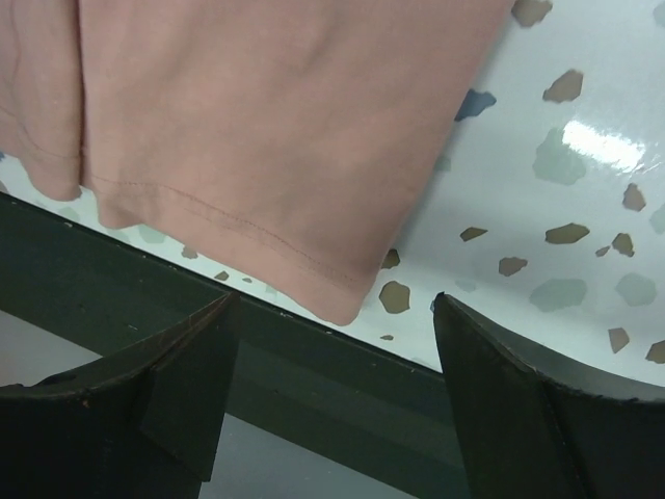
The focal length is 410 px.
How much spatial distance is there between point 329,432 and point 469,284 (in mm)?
145

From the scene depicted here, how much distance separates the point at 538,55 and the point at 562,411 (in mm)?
102

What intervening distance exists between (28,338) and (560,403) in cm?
37.2

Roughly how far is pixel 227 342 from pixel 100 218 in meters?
0.11

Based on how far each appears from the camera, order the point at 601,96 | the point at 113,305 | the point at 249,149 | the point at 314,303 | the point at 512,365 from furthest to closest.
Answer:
the point at 113,305
the point at 314,303
the point at 249,149
the point at 601,96
the point at 512,365

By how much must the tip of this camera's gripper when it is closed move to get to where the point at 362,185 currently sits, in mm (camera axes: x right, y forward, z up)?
(10, 9, 45)

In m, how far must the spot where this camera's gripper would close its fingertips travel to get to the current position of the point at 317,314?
0.05

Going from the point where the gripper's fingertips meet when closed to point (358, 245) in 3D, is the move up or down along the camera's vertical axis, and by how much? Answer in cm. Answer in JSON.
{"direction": "up", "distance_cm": 2.2}

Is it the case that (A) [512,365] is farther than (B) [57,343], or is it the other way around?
(B) [57,343]

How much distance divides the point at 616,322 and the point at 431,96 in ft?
0.37

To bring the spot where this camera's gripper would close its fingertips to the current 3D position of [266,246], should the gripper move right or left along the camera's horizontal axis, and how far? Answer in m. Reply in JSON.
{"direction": "left", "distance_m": 0.033}

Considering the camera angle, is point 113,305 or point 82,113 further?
point 113,305

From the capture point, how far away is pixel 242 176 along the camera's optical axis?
0.563ft

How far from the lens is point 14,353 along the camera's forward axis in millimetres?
337

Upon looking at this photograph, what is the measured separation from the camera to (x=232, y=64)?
14.6cm

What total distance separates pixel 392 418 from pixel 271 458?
0.12 metres

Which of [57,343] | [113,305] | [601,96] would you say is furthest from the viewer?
[57,343]

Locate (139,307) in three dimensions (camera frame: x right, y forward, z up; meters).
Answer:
(-0.121, 0.244, -0.031)

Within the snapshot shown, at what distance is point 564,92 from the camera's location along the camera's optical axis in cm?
12.1

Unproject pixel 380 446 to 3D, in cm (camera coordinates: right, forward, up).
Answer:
(2.4, 24.8, -11.6)

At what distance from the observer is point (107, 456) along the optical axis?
0.07 m

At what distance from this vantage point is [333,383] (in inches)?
9.04

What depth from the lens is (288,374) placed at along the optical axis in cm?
23.7

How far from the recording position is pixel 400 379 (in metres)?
0.21

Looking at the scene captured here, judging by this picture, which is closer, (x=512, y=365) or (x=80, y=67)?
(x=512, y=365)

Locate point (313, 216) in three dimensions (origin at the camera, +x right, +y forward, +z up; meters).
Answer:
(-0.012, 0.173, 0.017)

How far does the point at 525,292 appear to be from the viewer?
0.16 m
